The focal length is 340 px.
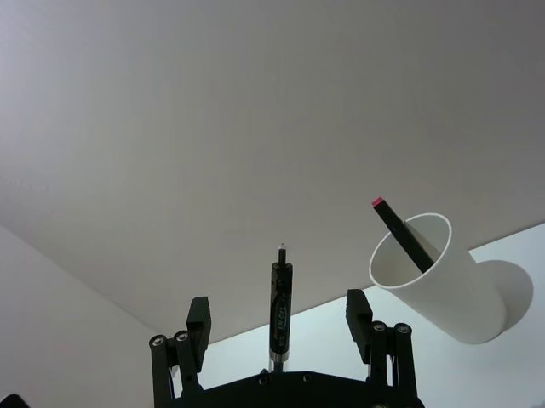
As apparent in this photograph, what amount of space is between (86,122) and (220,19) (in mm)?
266

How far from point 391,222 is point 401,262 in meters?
0.045

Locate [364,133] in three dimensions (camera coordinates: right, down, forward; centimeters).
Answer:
(9.8, -7.6, 35.3)

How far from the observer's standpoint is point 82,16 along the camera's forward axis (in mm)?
372

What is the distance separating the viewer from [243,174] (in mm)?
445

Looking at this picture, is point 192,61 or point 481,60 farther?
point 192,61

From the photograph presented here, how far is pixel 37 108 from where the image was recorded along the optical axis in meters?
0.484

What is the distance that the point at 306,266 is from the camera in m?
0.517

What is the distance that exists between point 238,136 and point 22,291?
58.3cm

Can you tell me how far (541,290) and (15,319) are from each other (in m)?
0.828

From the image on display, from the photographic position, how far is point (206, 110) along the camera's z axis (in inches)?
15.74

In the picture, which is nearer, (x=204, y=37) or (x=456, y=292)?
(x=456, y=292)

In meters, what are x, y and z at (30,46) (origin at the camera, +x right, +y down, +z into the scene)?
(-0.302, -0.199, 0.417)

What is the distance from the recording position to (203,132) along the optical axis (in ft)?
1.385

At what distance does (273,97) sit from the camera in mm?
363

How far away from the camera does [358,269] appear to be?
48.5 centimetres

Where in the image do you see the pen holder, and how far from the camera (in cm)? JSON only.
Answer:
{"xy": [446, 290], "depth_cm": 27.9}

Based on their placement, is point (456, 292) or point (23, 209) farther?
point (23, 209)

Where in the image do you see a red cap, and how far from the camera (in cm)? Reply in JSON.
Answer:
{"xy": [377, 201], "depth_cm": 34.3}
